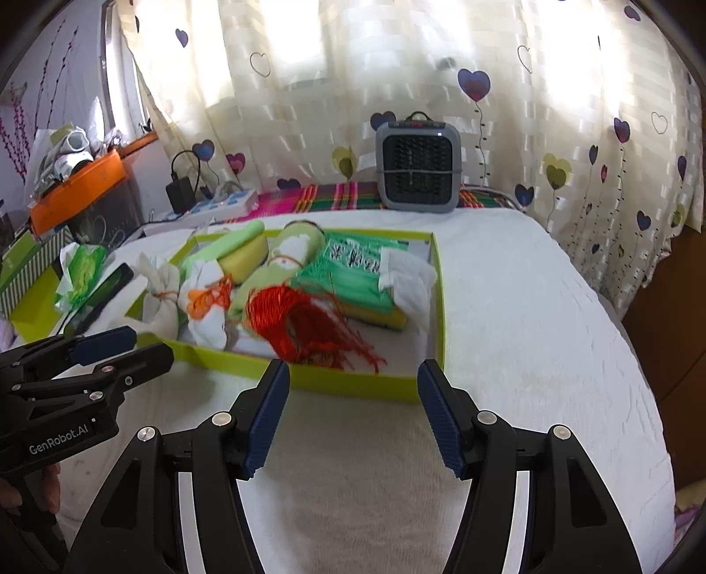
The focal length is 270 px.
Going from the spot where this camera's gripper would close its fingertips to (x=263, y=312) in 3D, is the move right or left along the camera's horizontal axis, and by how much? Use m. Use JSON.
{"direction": "left", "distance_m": 0.050}

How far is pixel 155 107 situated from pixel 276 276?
510mm

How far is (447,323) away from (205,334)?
7.33 inches

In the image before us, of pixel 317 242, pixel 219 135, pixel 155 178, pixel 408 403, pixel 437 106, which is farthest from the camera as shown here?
pixel 155 178

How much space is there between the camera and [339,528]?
104 millimetres

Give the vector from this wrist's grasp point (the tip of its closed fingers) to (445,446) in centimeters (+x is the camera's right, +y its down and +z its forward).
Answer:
(3.0, 1.3, -5.3)

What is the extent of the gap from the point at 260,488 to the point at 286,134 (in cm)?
50.3

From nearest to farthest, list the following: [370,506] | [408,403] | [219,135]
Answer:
[370,506]
[408,403]
[219,135]

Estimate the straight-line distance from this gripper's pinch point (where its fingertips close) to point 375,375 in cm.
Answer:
1.7

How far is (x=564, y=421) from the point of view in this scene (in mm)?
126

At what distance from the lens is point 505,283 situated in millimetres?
233

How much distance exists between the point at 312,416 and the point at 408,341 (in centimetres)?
8.5

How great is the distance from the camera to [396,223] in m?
0.344

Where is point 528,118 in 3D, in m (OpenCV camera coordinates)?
(0.294, -0.295, 0.305)

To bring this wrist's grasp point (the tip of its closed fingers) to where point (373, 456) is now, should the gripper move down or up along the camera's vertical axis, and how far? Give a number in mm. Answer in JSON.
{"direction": "down", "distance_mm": 55}

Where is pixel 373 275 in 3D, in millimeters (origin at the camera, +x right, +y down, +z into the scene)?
(16, -15, 194)

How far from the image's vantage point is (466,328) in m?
0.199

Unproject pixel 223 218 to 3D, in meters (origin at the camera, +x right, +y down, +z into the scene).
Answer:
(-0.224, -0.136, 0.428)

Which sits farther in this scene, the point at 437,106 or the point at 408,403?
the point at 437,106

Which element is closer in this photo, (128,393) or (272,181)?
(128,393)

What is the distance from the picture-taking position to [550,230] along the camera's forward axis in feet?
1.589

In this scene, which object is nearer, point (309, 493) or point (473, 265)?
point (309, 493)

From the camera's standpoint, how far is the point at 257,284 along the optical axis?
0.624 feet

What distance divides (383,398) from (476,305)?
11.8 cm

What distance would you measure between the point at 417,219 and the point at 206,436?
344mm

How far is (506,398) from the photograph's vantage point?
0.491ft

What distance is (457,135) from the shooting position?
0.291 metres
